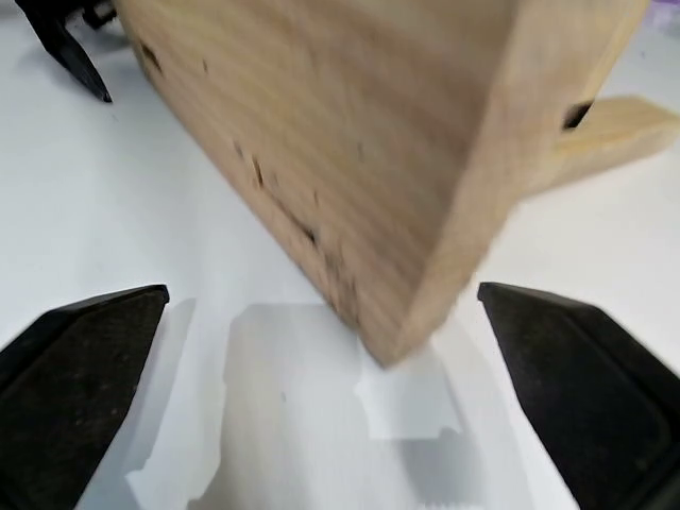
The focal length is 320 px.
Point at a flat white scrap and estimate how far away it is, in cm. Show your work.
Location: (403, 409)
Edges: (360, 397), (447, 391)
Size in the image = √((447 - 360)² + (397 - 391)²) = 87 px
True size ≈ 3.1 cm
Distance from the camera = focal length × true size / size in the image = 320 × 3.1 / 87 = 11.4 cm
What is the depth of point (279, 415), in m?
0.106
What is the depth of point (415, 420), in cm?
10.7
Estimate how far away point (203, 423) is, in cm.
10.3
